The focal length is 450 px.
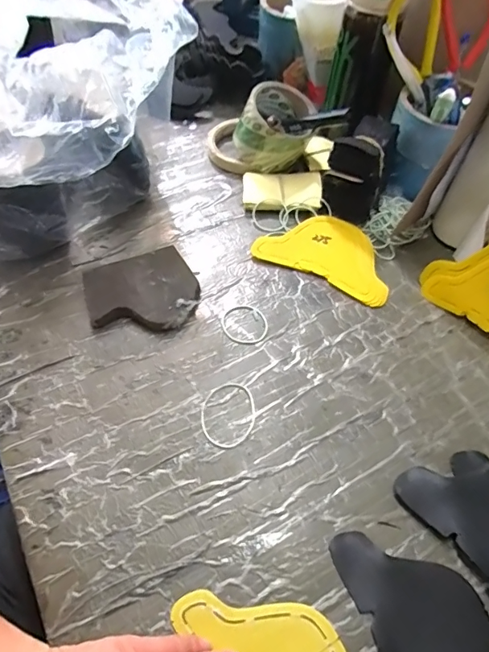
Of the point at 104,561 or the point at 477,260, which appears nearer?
the point at 104,561

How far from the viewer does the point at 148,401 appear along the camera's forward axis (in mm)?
400

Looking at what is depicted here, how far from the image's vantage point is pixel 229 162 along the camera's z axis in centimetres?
56.7

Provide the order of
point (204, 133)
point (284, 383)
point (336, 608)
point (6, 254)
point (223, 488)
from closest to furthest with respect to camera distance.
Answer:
point (336, 608), point (223, 488), point (284, 383), point (6, 254), point (204, 133)

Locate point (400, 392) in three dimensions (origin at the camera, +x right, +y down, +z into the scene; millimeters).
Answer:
(144, 61, 415)

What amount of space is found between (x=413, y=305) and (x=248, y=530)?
0.912ft

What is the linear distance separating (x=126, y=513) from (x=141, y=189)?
1.145 ft

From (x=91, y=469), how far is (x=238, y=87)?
54.2cm

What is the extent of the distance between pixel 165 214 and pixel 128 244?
6.0cm

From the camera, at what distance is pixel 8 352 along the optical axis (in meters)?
0.418

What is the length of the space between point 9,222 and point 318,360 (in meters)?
0.322

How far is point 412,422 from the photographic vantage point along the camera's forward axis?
39.9cm

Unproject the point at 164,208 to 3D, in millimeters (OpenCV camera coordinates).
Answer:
(-95, -139, 535)

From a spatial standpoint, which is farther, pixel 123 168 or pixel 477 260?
pixel 123 168

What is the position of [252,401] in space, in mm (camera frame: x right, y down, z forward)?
(8, 67, 405)

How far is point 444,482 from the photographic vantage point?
0.363 meters

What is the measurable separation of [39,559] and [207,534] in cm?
12.1

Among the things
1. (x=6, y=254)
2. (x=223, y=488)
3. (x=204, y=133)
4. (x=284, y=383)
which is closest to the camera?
(x=223, y=488)

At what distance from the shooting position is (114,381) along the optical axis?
411 millimetres

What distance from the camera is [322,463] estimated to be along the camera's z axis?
37.7 cm

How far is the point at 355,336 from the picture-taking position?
0.447 meters

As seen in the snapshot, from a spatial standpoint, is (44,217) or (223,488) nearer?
(223,488)

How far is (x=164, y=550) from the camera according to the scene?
33.4 centimetres
